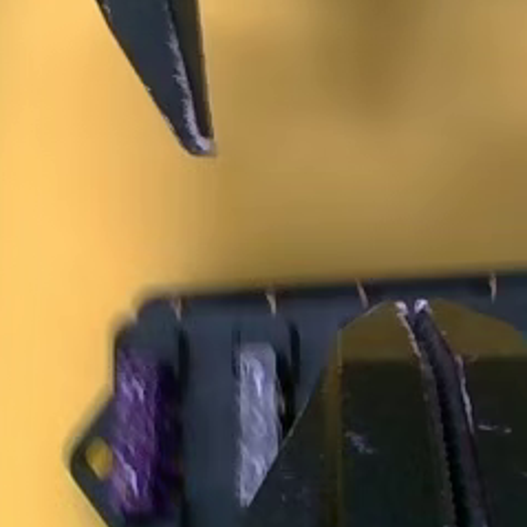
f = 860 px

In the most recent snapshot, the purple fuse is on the left.
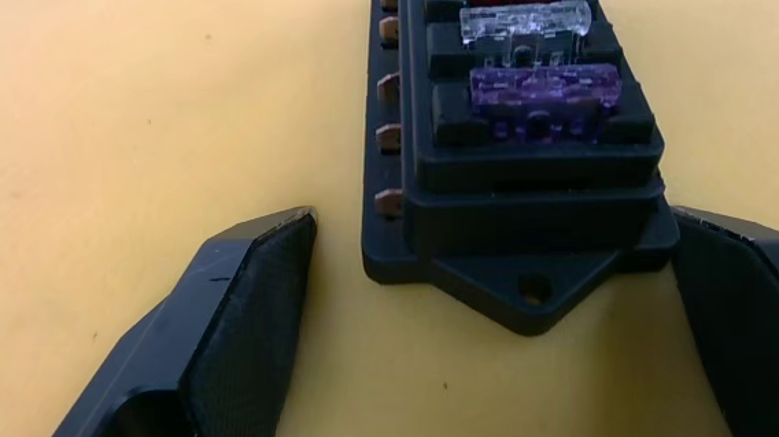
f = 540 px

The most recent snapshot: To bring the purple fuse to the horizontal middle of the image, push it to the left.
